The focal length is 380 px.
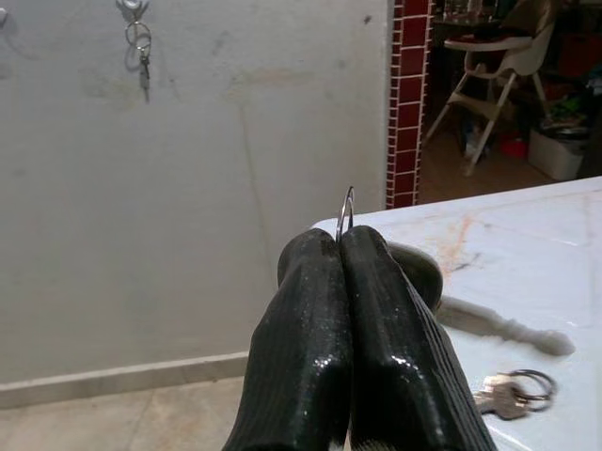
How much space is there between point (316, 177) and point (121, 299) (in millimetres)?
563

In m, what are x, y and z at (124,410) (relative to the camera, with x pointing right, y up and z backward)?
(-0.468, -0.522, -1.022)

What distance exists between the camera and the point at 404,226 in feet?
1.317

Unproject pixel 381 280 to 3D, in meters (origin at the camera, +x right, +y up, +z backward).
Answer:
(0.015, -0.012, -0.070)

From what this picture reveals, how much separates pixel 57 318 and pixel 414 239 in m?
0.937

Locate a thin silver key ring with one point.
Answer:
(346, 209)

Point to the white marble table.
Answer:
(527, 235)

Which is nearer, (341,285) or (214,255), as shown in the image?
(341,285)

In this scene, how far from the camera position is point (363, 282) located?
71mm

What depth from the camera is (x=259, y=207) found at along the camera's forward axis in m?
0.868

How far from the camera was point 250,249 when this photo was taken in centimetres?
91.2

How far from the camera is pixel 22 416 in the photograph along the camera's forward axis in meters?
1.036

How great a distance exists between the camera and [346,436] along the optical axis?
0.066 meters

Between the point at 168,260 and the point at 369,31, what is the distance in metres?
0.658

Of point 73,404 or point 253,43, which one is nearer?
point 253,43

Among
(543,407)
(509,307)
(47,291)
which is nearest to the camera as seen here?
(543,407)

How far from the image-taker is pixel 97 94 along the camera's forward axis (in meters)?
0.719

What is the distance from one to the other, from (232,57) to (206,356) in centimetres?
77.8

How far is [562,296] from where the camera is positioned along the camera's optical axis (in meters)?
0.301
